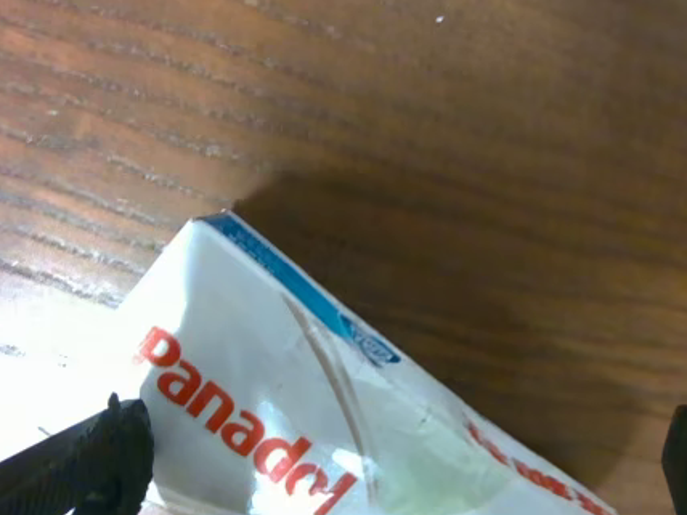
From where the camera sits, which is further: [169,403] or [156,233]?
[156,233]

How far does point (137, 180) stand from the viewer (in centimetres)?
11.8

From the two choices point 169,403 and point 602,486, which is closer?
point 169,403

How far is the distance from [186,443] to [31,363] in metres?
0.05

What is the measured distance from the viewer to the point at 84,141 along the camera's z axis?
4.62 inches

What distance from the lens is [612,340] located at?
4.87 inches

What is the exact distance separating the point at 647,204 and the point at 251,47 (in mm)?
99

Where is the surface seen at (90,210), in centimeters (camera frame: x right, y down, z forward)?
(-5.4, -1.0, 11.9)

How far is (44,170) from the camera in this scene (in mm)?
118

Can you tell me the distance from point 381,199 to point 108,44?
2.58 inches

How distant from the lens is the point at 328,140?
117 mm

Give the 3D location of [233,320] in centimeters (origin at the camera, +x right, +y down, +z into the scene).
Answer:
(-1.8, 1.1, 9.3)

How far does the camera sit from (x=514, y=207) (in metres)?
0.12

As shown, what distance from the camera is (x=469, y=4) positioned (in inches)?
4.42

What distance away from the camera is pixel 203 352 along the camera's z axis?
0.09m

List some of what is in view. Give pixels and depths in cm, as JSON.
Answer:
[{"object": "box", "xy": [365, 425], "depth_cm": 9.3}]

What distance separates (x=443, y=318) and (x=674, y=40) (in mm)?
86
